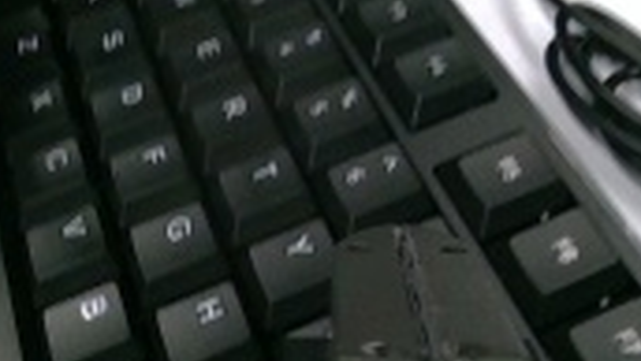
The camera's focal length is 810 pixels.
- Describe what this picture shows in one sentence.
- A close, slightly blurry view of a black keyboard with pale lettering, with a dark gripper-like part at the bottom edge and a looped black cable on a pale surface at the upper right.
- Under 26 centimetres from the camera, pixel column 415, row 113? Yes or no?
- yes
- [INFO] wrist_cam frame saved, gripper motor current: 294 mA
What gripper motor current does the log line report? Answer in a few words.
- 294 mA
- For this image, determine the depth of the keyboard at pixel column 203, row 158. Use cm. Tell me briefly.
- Maybe 16.3 centimetres.
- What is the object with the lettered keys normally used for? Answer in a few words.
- Typing on a computer
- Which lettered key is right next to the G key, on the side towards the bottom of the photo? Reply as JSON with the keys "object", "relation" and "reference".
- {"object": "H key", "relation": "next to", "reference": "G key"}
